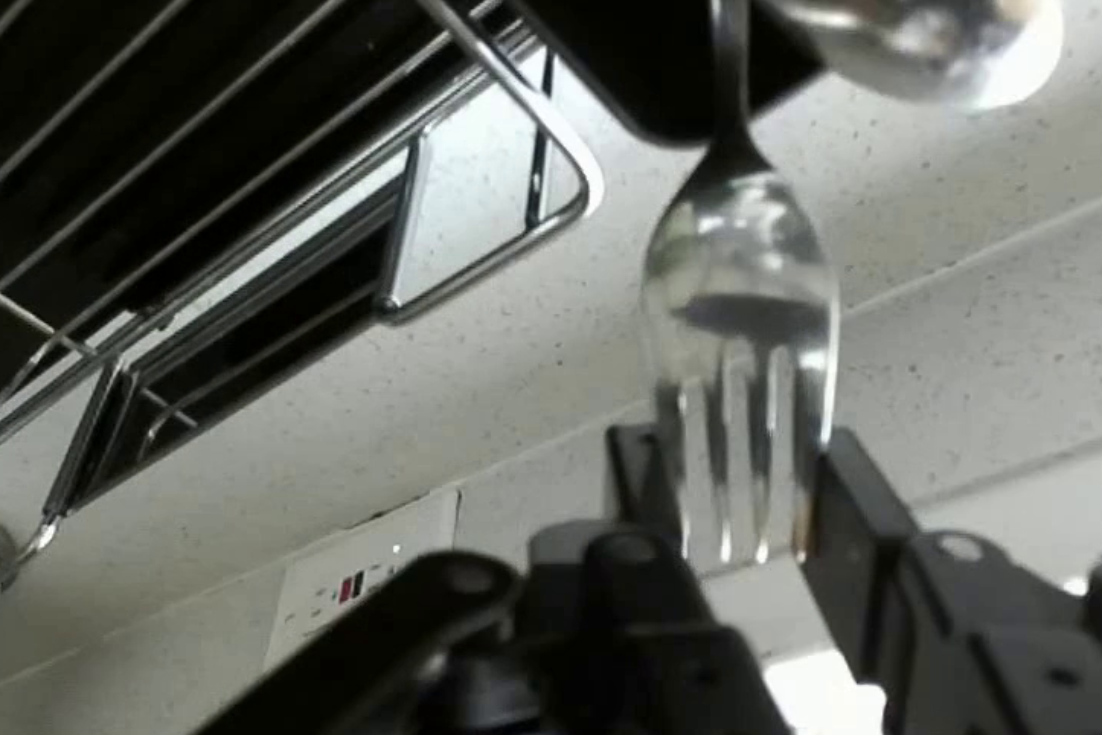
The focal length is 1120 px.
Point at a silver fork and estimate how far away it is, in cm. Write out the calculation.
Position in the image: (741, 288)
Edges: (650, 240), (817, 240)
Size in the image = 817 − 650 = 167 px
True size ≈ 2.2 cm
Distance from the camera = focal length × true size ÷ size in the image = 1120 × 2.2 ÷ 167 = 14.8 cm
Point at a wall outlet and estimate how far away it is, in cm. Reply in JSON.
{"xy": [342, 568], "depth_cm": 58.5}
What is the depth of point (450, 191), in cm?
28.9
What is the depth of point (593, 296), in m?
0.474
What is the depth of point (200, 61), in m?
0.302
